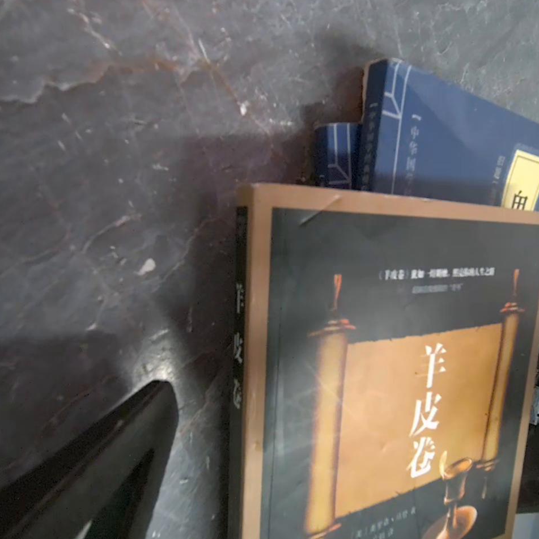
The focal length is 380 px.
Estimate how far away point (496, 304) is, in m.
0.157
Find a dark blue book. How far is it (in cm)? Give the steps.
Location: (335, 138)
Edges: (313, 153), (357, 156)
Apparent size = sqrt((357 - 313)^2 + (156 - 153)^2) = 44 px
True size: about 1.5 cm
Depth = focal length * true size / apparent size = 380 * 1.5 / 44 = 13.0 cm
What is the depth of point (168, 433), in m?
0.094
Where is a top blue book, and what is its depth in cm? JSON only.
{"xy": [449, 147], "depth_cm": 15.0}
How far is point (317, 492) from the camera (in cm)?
12.4
